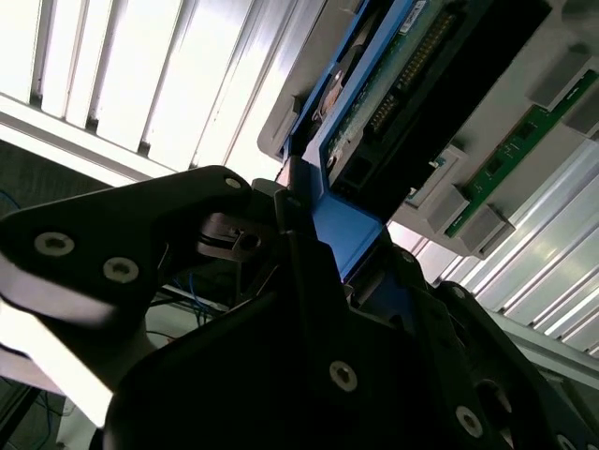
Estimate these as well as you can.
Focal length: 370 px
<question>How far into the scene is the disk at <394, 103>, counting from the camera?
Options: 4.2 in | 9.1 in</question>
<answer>4.2 in</answer>
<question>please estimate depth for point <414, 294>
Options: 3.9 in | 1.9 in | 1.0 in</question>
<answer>3.9 in</answer>
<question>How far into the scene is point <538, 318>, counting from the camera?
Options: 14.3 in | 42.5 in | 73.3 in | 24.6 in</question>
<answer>14.3 in</answer>
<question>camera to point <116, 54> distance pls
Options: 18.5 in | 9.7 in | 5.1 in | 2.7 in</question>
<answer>9.7 in</answer>
